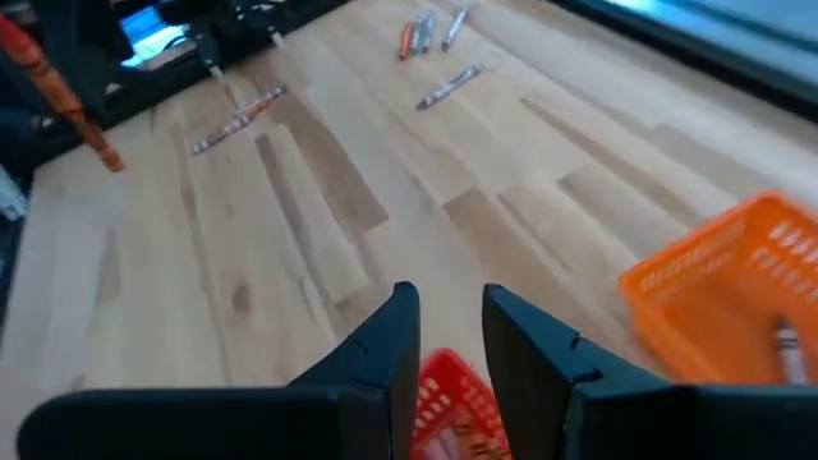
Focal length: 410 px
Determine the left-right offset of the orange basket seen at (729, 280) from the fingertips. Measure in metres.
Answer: right by 0.196 metres
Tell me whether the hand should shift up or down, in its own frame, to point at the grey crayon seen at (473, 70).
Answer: up
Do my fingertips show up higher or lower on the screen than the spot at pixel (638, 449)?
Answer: higher
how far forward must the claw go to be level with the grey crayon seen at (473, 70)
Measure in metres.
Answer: 0.415 metres
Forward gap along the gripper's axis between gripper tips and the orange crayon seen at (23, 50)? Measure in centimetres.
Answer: 7.9 centimetres
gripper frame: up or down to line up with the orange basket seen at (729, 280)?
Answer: down
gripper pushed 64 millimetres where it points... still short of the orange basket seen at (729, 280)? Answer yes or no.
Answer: yes
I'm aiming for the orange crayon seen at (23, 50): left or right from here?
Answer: left
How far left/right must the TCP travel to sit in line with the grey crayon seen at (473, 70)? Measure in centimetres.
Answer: right by 5.3 centimetres
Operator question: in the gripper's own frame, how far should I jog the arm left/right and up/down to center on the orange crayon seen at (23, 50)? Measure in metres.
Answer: left by 0.165 metres, then up by 0.065 metres
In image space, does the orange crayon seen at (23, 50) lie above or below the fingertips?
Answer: above
